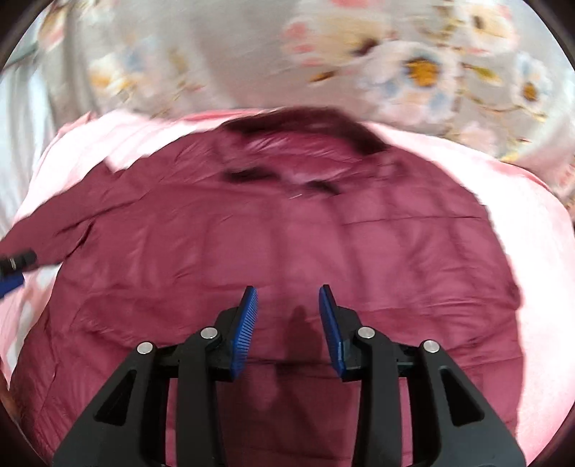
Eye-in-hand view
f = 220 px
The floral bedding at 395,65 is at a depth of 0.268 m.
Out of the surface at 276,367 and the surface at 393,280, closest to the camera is the surface at 276,367.
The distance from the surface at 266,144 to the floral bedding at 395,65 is 0.280 m.
